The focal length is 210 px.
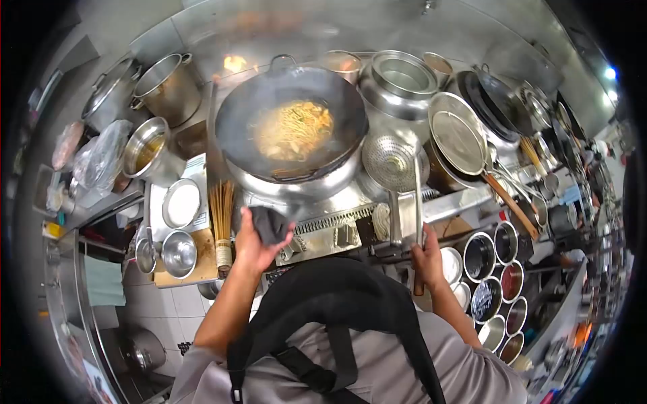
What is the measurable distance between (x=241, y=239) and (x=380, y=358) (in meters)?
0.317

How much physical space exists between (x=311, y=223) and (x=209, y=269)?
1.211 ft

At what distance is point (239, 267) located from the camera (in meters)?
0.355

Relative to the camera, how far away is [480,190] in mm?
647

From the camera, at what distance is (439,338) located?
18.6 cm

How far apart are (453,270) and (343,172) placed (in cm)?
47.8

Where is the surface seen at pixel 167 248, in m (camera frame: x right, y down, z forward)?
(-0.509, 0.152, 0.518)

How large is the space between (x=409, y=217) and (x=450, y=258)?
0.629 ft

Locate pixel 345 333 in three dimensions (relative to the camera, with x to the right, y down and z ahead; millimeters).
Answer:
(24, 141, 188)

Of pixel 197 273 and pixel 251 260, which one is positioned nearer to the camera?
pixel 251 260

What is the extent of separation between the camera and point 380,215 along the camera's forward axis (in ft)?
1.836

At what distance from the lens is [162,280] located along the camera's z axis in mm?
522

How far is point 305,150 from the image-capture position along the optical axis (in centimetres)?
58.8

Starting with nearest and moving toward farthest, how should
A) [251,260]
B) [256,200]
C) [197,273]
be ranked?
1. [251,260]
2. [197,273]
3. [256,200]

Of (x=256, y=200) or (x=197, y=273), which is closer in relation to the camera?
(x=197, y=273)

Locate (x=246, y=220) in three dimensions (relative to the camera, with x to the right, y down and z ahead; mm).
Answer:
(-153, 36, 391)

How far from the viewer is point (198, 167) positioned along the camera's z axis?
2.118 feet

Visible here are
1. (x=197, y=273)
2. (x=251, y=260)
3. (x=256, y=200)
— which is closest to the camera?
(x=251, y=260)

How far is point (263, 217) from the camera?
0.396 metres

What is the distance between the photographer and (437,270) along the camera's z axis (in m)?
0.398

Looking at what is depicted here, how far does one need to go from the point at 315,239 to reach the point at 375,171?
0.974 feet

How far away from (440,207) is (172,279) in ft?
3.190
